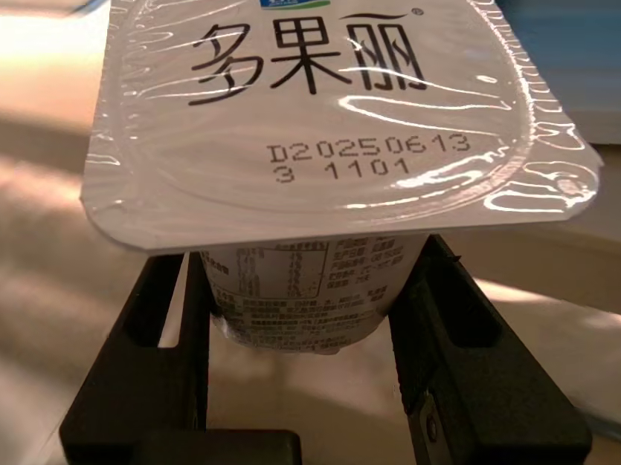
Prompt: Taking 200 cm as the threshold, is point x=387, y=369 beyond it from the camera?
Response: No

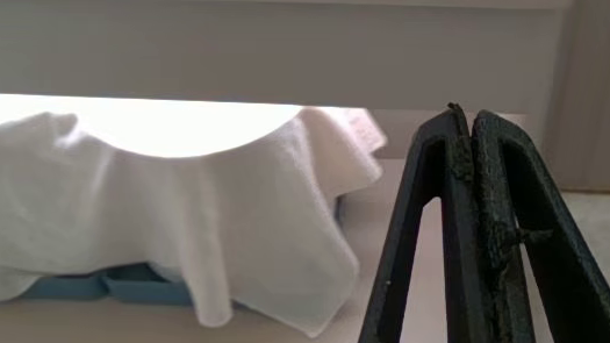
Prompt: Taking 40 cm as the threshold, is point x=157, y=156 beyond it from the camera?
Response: Yes

